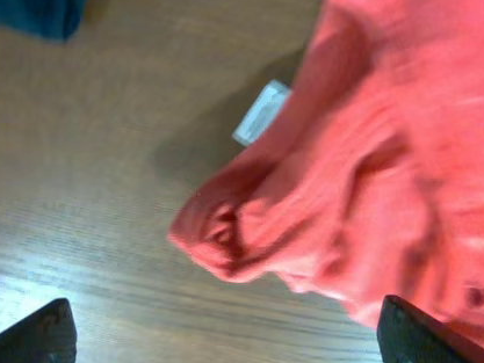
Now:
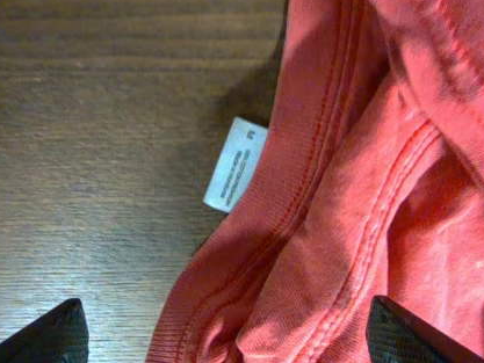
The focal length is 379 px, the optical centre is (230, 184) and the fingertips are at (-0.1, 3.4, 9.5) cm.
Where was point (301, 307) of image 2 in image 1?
[283, 195]
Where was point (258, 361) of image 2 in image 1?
[248, 222]
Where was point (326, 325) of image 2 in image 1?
[297, 205]
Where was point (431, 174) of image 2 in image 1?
[384, 143]
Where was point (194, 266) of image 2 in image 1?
[217, 176]
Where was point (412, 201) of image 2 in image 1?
[369, 156]
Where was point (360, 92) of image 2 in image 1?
[351, 77]
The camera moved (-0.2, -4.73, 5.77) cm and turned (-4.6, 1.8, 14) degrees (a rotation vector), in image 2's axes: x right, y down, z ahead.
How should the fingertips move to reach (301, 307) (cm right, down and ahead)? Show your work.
Match in image 1: (283, 195)
Lens distortion: small
With the camera's turn undone = (283, 195) rotated by (4.6, -1.8, -14) degrees = (269, 153)
Disparity in y = 153 − 307 = -154 px
Pixels from centre = 153 − 184 = -31 px
Depth = (focal length × move down − pixels from centre × move ahead) ÷ disparity = (379 × (-4.73) − (-31) × 5.77) ÷ (-154) = (-1792.67 − (-178.87)) ÷ (-154) = -1613.8 ÷ (-154) = 10.5 cm
Right of the camera = (x − centre x) × depth ÷ focal length = (301 − 230) × 10.5 ÷ 379 = 2.0 cm
Down from the camera = (y − centre y) × depth ÷ focal length = (307 − 184) × 10.5 ÷ 379 = 3.4 cm
From the fingertips = (right, down, depth) − fingertips = (2.0, 3.4, 10.5) − (-0.1, 3.4, 9.5) = (2.1, 0.0, 1.0) cm
Between the fingers? maybe
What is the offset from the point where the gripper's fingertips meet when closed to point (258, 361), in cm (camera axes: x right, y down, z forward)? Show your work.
Match in image 1: (248, 222)
Lens distortion: small
With the camera's turn undone = (248, 222) rotated by (4.6, -1.8, -14) degrees = (241, 188)
Disparity in y = 188 − 361 = -173 px
Pixels from centre = 188 − 184 = 4 px
Depth = (focal length × move down − pixels from centre × move ahead) ÷ disparity = (379 × (-4.73) − 4 × 5.77) ÷ (-173) = (-1792.67 − 23.08) ÷ (-173) = -1815.75 ÷ (-173) = 10.5 cm
Right of the camera = (x − centre x) × depth ÷ focal length = (258 − 230) × 10.5 ÷ 379 = 0.8 cm
Down from the camera = (y − centre y) × depth ÷ focal length = (361 − 184) × 10.5 ÷ 379 = 4.9 cm
From the fingertips = (right, down, depth) − fingertips = (0.8, 4.9, 10.5) − (-0.1, 3.4, 9.5) = (0.9, 1.5, 1.0) cm
Between the fingers? no
